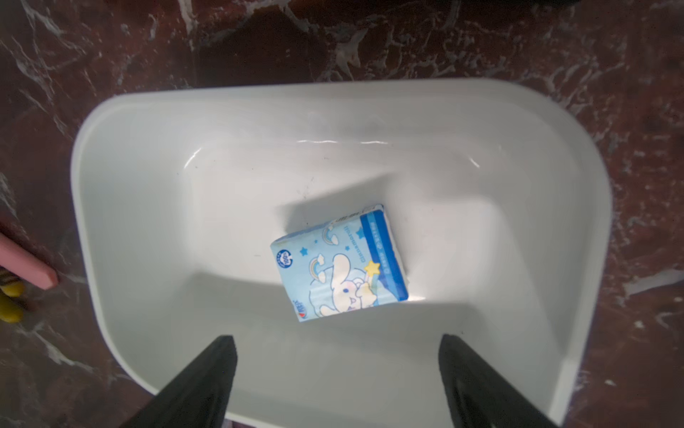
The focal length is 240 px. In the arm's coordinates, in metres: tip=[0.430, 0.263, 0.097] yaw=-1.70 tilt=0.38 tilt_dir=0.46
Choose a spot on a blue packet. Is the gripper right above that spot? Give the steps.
Blue packet: at (340, 263)
Spot straight below the gripper: (355, 291)
Gap right in the image ≈ -0.009 m
Gap up in the image ≈ 0.016 m
Image right, in the arm's axes = (cos(yaw), sin(yaw)) = (cos(-1.70), sin(-1.70)) = (-0.129, -0.992)
Image up, in the arm's axes = (-sin(yaw), cos(yaw)) = (0.992, -0.129)
Move = gap right · image right + gap up · image up = -0.009 · (-0.129, -0.992) + 0.016 · (0.992, -0.129) = (0.017, 0.007) m
Goal = tip + move = (0.430, 0.263) + (0.017, 0.007) = (0.447, 0.270) m
Distance to move = √(0.017² + 0.007²) = 0.018 m
Lined up (within 0.02 m)? 0.018 < 0.02, so yes
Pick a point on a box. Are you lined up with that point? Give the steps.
Box: at (148, 178)
Spot straight below the gripper: (355, 291)
Gap right in the image ≈ -0.152 m
Gap up in the image ≈ 0.059 m
Image right, in the arm's axes = (cos(yaw), sin(yaw)) = (cos(-1.70), sin(-1.70)) = (-0.129, -0.992)
Image up, in the arm's axes = (-sin(yaw), cos(yaw)) = (0.992, -0.129)
Move = gap right · image right + gap up · image up = -0.152 · (-0.129, -0.992) + 0.059 · (0.992, -0.129) = (0.078, 0.143) m
Goal = tip + move = (0.430, 0.263) + (0.078, 0.143) = (0.508, 0.406) m
Distance to move = √(0.078² + 0.143²) = 0.163 m
Lined up (within 0.02 m)? 0.163 ≥ 0.02, so no
